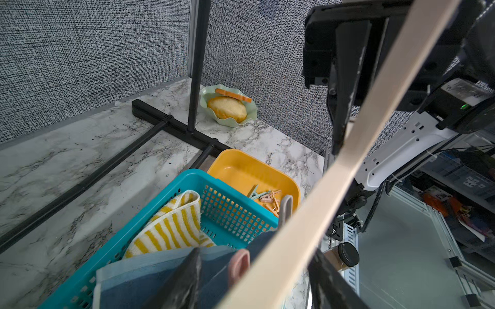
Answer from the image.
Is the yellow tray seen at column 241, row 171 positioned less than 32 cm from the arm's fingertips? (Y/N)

N

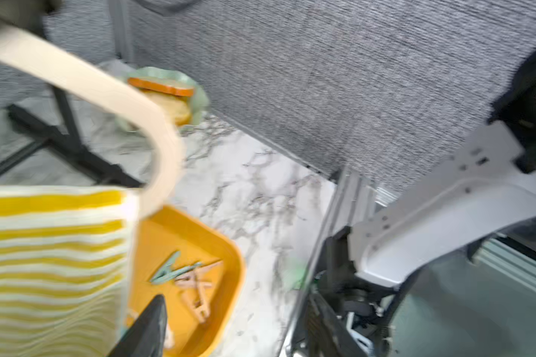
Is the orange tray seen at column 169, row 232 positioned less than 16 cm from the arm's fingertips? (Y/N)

N

